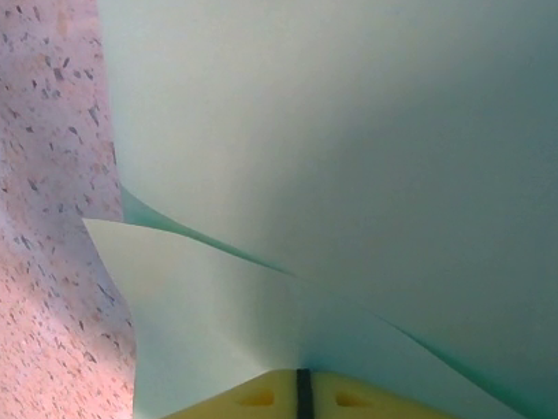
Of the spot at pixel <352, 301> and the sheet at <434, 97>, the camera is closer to the sheet at <434, 97>.
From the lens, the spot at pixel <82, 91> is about 106 millimetres away.
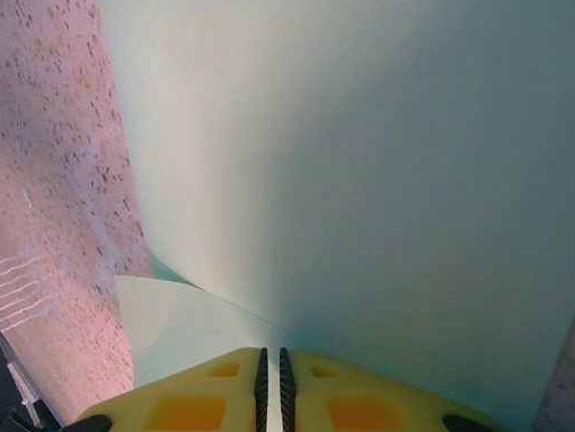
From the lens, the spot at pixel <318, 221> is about 74 millimetres away.
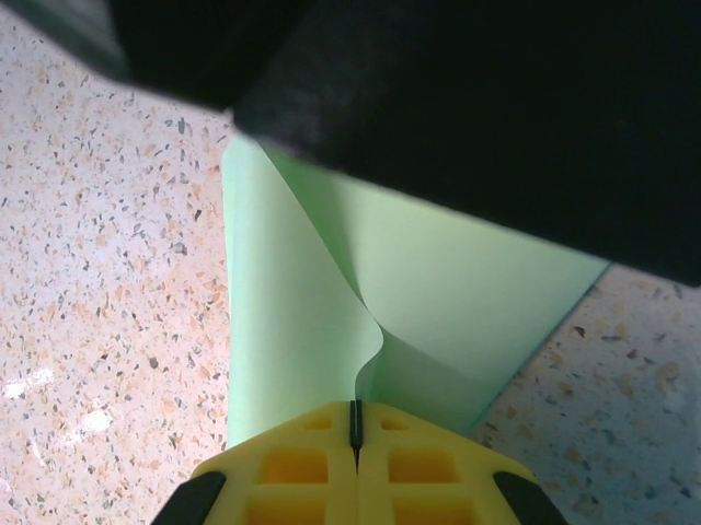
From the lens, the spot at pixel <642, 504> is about 80 millimetres away.
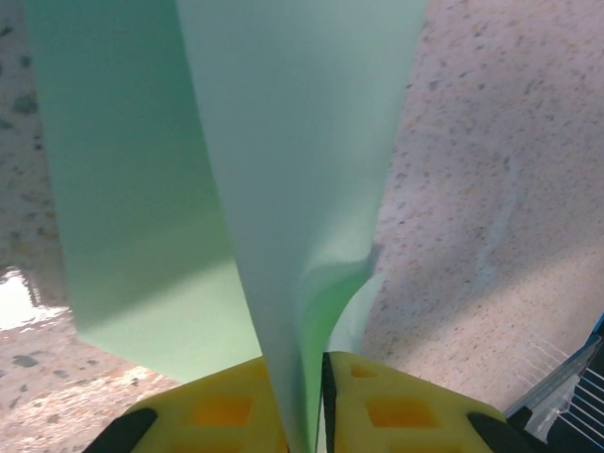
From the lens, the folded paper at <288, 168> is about 109 millimetres away.
